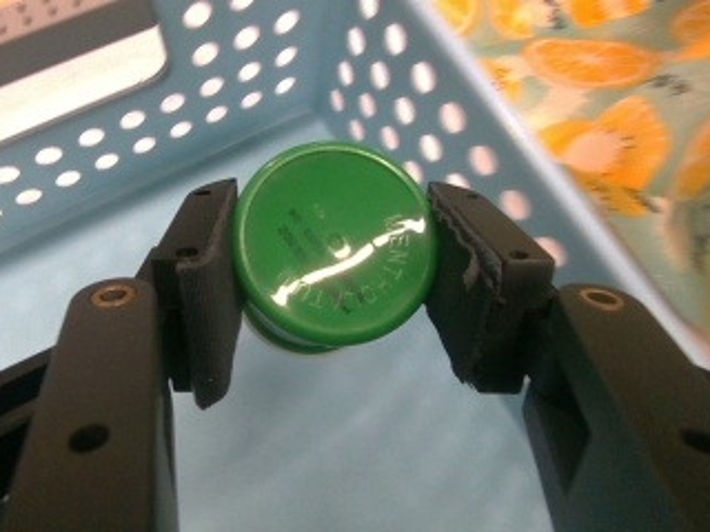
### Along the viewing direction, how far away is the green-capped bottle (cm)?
8.2

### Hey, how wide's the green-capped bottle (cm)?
3.4

